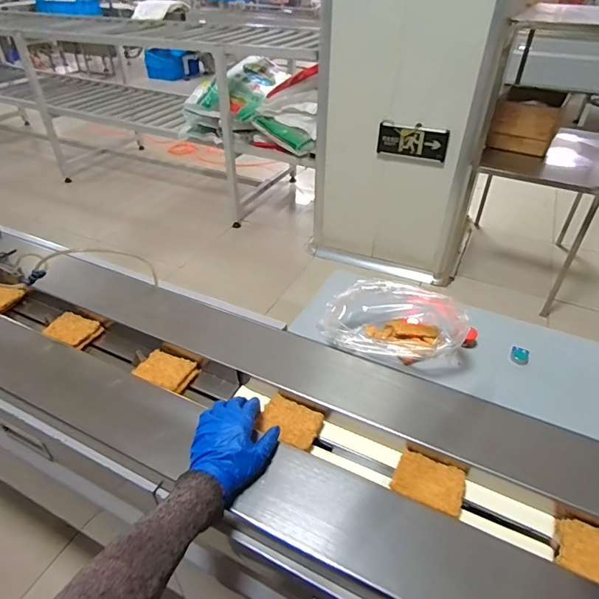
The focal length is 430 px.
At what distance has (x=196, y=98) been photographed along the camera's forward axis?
235.7 cm

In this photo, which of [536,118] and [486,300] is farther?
[486,300]

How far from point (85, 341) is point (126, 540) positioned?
493 millimetres

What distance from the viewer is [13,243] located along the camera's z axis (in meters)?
1.049

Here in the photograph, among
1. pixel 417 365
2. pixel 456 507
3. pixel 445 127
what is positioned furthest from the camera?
pixel 445 127

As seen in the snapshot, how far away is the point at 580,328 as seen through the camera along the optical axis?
6.637 feet

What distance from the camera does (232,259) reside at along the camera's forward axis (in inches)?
110.42

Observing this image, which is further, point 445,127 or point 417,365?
point 445,127

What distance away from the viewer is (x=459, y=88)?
1.762 metres

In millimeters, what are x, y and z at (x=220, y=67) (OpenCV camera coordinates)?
(-404, -1192, 2230)

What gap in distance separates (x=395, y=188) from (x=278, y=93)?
800 mm

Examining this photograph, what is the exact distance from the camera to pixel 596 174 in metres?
2.288

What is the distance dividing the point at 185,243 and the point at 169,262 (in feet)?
1.490

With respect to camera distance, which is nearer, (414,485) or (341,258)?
(414,485)

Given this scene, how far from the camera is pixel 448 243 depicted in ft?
7.017

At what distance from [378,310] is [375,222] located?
149.1cm

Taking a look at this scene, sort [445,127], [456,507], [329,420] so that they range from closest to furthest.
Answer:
[456,507], [329,420], [445,127]

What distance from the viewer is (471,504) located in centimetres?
59.5

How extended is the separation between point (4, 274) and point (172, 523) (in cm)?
74.3

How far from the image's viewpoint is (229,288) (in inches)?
112.46

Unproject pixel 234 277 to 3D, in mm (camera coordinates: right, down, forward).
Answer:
(-424, -148, 2853)

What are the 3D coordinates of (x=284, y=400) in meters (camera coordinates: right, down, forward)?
(-0.024, 0.163, 0.701)

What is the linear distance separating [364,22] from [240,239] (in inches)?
56.07
